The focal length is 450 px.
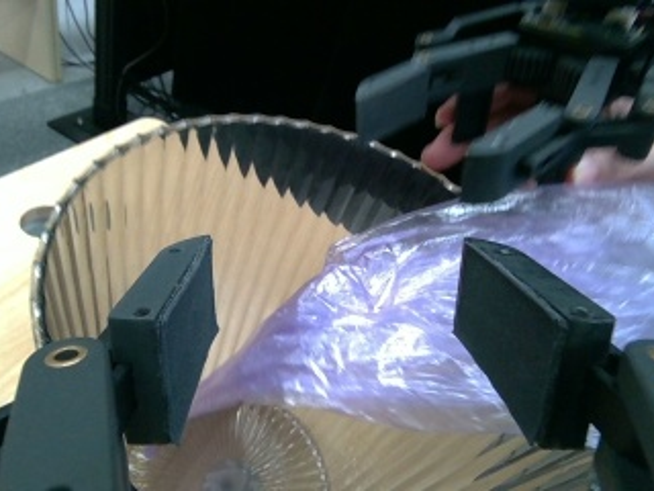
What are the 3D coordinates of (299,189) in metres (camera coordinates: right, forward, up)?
(-0.016, 0.253, 0.032)

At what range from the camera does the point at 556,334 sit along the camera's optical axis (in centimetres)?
6.5

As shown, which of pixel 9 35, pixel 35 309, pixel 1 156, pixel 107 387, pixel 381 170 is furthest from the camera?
pixel 9 35

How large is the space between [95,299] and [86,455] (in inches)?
5.52

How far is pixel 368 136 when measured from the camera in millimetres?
194

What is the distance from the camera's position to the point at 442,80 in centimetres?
20.6

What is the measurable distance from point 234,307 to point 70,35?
6.734ft

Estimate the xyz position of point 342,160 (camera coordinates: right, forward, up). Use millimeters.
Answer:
(8, 247, 47)

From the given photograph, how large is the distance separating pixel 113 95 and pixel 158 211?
1560 millimetres

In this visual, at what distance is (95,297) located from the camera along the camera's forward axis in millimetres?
172

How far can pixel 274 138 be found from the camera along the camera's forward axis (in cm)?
23.4

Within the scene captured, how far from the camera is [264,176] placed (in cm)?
24.4

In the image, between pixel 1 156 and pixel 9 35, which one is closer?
pixel 1 156

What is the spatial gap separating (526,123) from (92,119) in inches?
70.59

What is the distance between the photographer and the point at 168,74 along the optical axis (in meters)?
1.605

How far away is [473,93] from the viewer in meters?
0.228

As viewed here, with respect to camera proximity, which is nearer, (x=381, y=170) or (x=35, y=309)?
(x=35, y=309)
